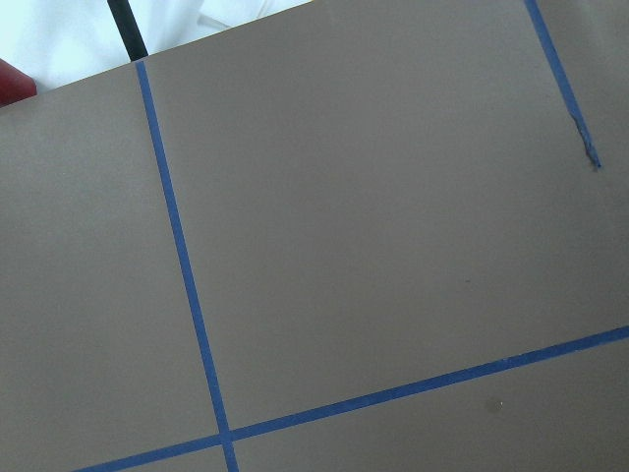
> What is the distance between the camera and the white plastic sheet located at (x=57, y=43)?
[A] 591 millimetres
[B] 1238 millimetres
A
